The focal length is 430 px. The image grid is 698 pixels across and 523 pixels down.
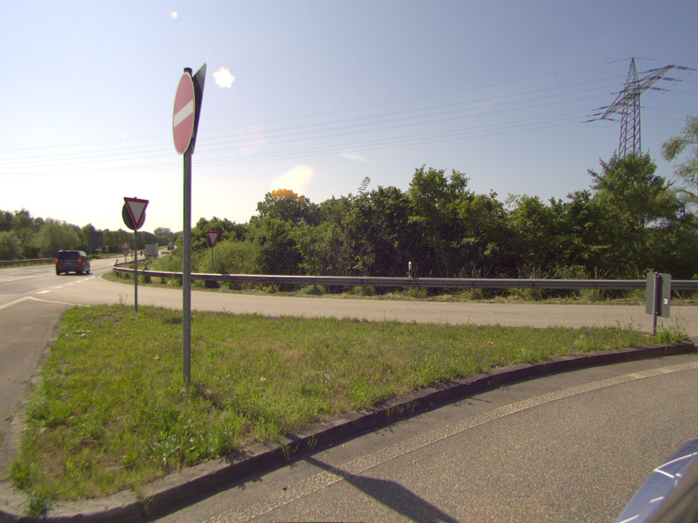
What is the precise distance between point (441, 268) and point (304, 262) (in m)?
8.61

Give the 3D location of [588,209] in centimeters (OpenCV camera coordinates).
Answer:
(1292, -271, 2431)

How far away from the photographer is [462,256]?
76.2ft

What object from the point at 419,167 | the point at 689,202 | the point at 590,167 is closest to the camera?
the point at 419,167

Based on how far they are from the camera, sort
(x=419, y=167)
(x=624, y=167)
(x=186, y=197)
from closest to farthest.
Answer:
(x=186, y=197) < (x=419, y=167) < (x=624, y=167)

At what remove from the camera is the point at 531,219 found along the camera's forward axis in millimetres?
22231

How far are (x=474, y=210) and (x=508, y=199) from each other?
4.45 metres

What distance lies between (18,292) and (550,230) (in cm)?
2426

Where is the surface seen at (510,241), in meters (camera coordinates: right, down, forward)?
(7.84, -0.95, 21.75)

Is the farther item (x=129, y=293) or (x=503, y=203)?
(x=503, y=203)

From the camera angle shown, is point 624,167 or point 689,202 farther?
point 689,202

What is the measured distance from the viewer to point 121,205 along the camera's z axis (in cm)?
982

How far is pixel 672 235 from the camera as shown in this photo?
27.1 metres

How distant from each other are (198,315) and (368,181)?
14038 mm

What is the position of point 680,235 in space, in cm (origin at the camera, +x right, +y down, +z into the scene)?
(1902, -145, 2622)

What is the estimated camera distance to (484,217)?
2310cm

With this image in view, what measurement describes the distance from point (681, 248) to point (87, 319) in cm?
2926

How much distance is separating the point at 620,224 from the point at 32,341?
29.5 metres

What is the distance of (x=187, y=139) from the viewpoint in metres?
4.07

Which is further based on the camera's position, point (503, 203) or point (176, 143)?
point (503, 203)

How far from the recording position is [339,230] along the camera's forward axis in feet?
86.2

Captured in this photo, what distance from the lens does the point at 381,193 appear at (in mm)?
23551

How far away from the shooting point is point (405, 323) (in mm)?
9156
